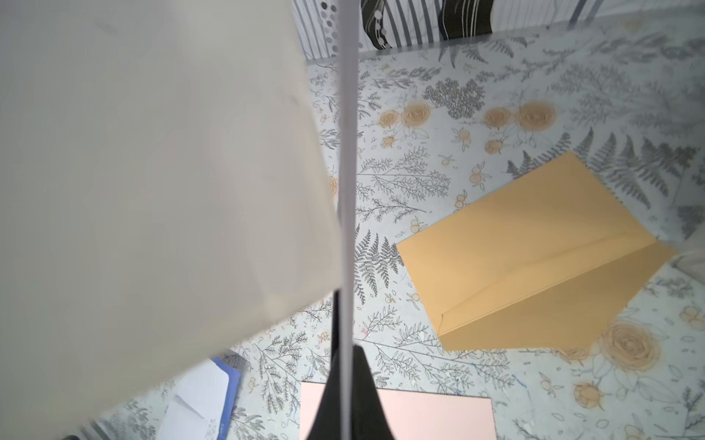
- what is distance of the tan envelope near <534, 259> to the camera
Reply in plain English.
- Estimated at 10.4 inches.
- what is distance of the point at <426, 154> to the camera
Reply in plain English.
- Estimated at 13.5 inches.
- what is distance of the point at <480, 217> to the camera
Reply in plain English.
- Estimated at 11.6 inches.
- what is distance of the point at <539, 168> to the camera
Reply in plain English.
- Estimated at 11.2 inches.
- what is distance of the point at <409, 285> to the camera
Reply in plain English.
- Estimated at 12.0 inches.
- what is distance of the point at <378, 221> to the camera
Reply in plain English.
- Estimated at 13.5 inches.
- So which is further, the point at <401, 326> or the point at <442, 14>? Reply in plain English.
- The point at <442, 14>, by depth.
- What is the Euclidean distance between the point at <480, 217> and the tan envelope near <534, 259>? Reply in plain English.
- 2.6 inches
